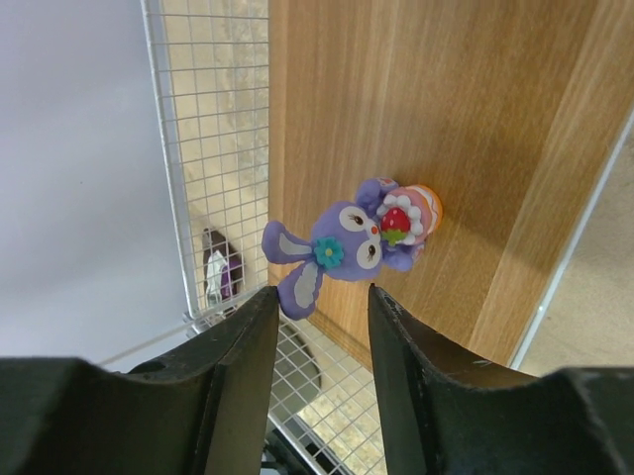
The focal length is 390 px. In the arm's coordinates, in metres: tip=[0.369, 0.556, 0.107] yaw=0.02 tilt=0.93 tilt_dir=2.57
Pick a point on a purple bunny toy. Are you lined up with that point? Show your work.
Purple bunny toy: pixel (349, 247)
Going straight down, the gripper lands at: (321, 290)
Gap right in the image ≈ -0.005 m, after correcting for the viewing angle (in raw pixels, the point is right of the landing spot)
Gap up in the image ≈ 0.010 m
Image right, in the arm's axes = (cos(yaw), sin(yaw)) = (cos(0.02), sin(0.02)) = (1.000, 0.020)
Image up, in the arm's axes = (-sin(yaw), cos(yaw)) = (-0.020, 1.000)
Move = gap right × image right + gap up × image up = -0.005 × (1.000, 0.020) + 0.010 × (-0.020, 1.000) = (-0.005, 0.010) m
New position = tip + move = (0.369, 0.556) + (-0.005, 0.010) = (0.364, 0.566) m
Distance to move = √((-0.005)² + 0.010²) = 0.011 m
Lined up (within 0.02 m)? 0.011 < 0.02, so yes
